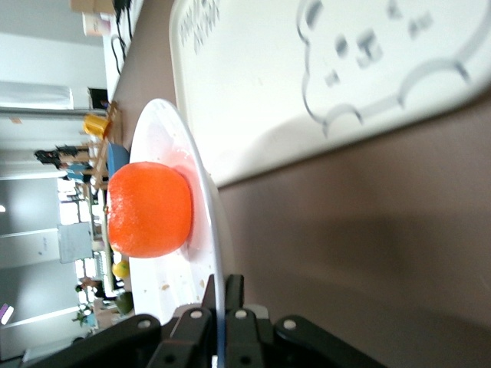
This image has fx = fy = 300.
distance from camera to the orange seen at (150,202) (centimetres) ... 19.9
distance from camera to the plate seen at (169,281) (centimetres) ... 25.4
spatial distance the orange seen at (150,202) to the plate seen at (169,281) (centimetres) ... 9.0
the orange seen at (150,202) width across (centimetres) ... 5.5
